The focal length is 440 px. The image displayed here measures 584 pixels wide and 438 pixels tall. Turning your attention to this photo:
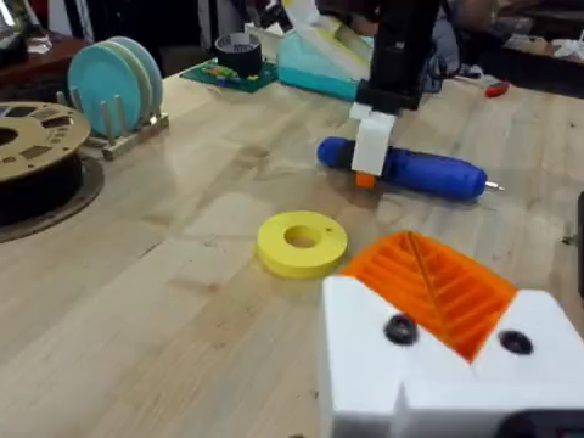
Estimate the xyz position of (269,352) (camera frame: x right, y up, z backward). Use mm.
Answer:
(-17, -103, -341)

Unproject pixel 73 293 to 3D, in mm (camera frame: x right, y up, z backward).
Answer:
(-188, -64, -385)

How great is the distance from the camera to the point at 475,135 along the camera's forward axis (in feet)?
2.212

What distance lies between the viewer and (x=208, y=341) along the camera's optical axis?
13.72 inches

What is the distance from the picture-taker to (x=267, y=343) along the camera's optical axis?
1.141 ft

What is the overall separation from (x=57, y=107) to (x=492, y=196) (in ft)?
1.761

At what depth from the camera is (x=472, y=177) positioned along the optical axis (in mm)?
495

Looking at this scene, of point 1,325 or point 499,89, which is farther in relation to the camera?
point 499,89

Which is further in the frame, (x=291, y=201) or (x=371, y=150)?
(x=291, y=201)

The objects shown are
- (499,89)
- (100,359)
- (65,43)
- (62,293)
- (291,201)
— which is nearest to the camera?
(100,359)

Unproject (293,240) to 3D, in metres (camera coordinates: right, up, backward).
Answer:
(0.002, -0.022, -0.449)

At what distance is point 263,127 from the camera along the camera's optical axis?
673 mm

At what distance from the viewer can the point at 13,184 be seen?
43.4 cm

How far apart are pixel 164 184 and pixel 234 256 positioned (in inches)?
6.36

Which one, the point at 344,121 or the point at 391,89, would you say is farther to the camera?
the point at 344,121

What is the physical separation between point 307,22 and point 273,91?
35.4 cm

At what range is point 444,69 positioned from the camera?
2.820 ft

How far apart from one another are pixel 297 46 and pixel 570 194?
1.656ft

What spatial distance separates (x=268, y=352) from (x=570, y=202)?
420mm

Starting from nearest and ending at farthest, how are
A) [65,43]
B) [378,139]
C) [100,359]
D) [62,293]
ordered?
[100,359]
[62,293]
[378,139]
[65,43]

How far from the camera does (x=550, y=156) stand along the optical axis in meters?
0.625

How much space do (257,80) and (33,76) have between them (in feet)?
2.330

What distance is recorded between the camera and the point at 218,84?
81.7 centimetres
